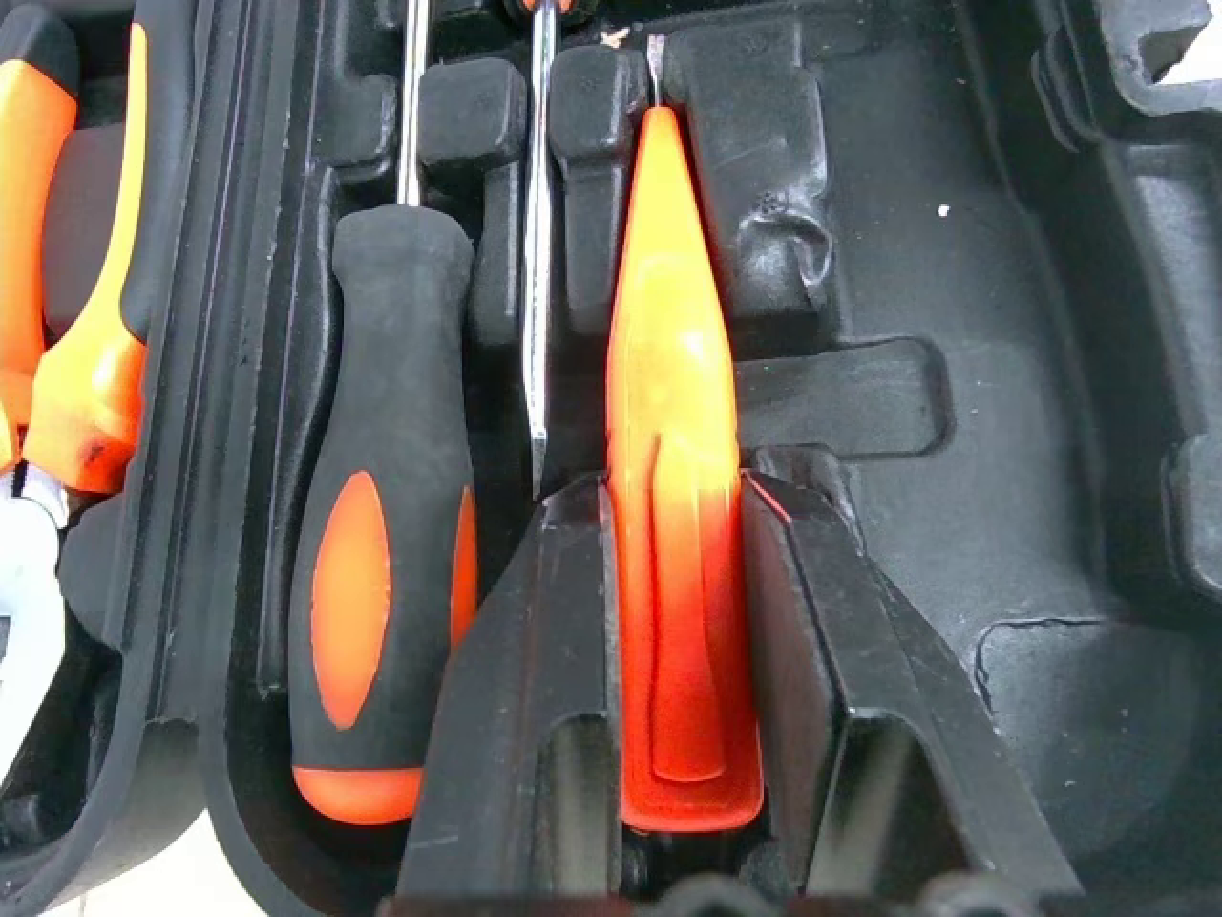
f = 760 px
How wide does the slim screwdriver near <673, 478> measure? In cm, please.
1.6 centimetres
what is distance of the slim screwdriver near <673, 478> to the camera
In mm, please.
91 millimetres
